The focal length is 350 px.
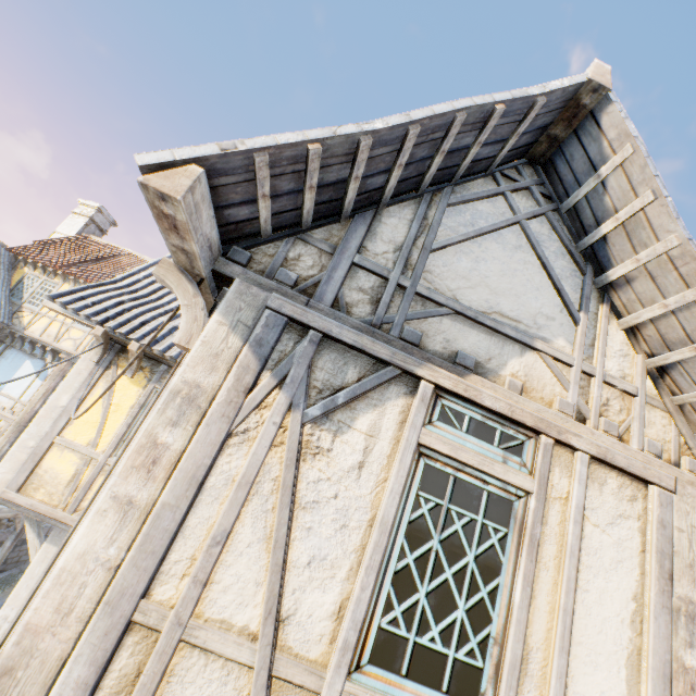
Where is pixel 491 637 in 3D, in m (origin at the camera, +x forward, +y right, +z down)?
(2.12, 0.87, 1.77)

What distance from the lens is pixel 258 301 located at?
8.26 ft

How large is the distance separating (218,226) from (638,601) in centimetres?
390

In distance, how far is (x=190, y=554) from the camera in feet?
6.39

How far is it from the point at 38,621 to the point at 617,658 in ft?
11.0

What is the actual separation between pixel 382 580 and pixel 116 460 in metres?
1.83

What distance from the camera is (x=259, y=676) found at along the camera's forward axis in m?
1.81

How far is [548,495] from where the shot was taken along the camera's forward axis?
8.20 feet

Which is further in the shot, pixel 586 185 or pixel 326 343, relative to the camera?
pixel 586 185

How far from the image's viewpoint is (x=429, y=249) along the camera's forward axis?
10.1 feet

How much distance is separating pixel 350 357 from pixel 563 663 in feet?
7.56

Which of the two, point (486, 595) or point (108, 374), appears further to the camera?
point (108, 374)

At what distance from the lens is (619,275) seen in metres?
3.18

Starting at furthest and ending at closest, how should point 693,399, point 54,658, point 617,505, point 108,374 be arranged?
point 108,374 > point 693,399 > point 617,505 > point 54,658

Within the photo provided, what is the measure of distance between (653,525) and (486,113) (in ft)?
11.0

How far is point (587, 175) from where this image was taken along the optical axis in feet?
10.9

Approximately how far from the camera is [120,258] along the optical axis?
17.5 meters

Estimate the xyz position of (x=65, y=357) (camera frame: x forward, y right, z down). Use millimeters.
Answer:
(13961, -11321, 371)

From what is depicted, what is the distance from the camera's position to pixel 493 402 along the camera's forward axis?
102 inches

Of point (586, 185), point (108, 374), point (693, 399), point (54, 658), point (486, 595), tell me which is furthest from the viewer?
point (108, 374)

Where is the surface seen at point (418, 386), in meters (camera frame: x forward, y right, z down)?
(2.56, 0.52, 0.28)

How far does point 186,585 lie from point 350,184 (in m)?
2.76

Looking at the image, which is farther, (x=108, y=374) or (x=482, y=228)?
(x=108, y=374)
